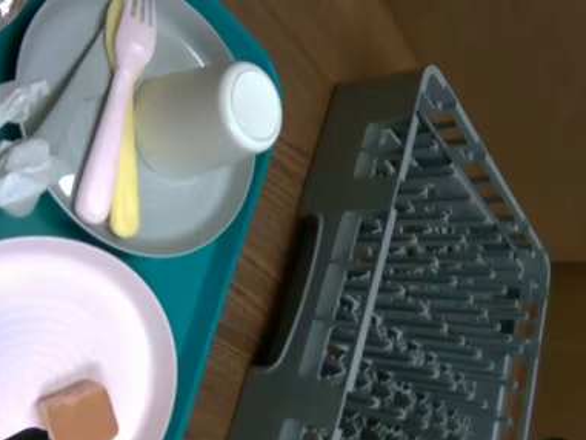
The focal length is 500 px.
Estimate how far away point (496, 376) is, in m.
0.753
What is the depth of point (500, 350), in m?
0.788
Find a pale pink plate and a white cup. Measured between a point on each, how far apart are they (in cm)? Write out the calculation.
Pale pink plate: pixel (31, 316), depth ~ 30.2 cm
White cup: pixel (208, 108), depth ~ 30.5 cm
Gap across the image ~ 16.6 cm
Depth gap = 30.5 - 30.2 = 0.3 cm
Straight-line distance = sqrt(gap across the image**2 + depth gap**2) = sqrt(16.6**2 + 0.3**2) = 16.6 cm
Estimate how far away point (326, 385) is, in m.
0.400
